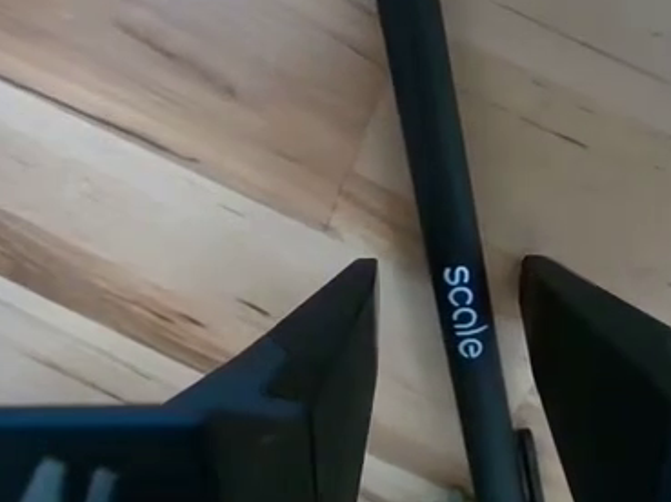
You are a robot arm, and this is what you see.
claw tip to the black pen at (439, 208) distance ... 18 mm
